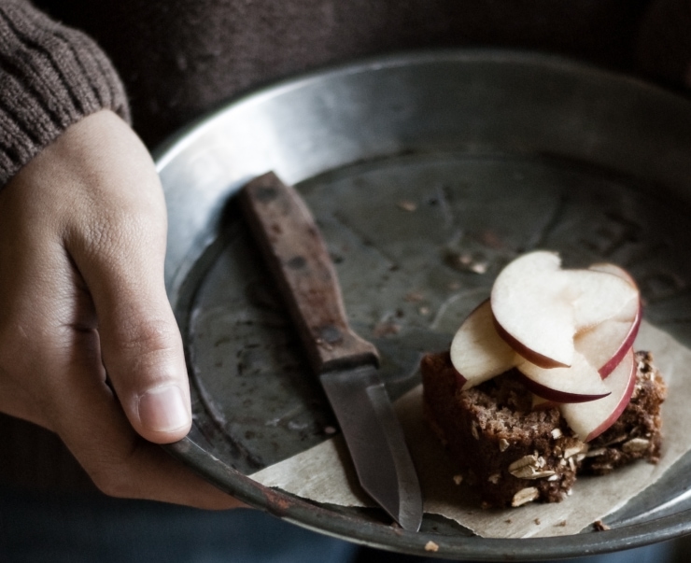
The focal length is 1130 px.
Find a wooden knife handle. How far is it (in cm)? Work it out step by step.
Location: (303, 274)
Edges: (259, 177), (346, 368)
Apparent span = √((346 − 259)² + (368 − 177)²) = 210 px
Physical span ≈ 8.3 cm
Distance = focal length × physical span / apparent span = 1130 × 8.3 / 210 = 44.7 cm
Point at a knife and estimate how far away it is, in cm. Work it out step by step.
Location: (335, 346)
Edges: (262, 175), (414, 528)
Apparent span = √((414 − 262)² + (528 − 175)²) = 384 px
Physical span ≈ 14.0 cm
Distance = focal length × physical span / apparent span = 1130 × 14.0 / 384 = 41.2 cm
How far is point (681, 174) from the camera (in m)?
0.49
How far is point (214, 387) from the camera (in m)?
0.41
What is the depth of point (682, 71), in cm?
51.6
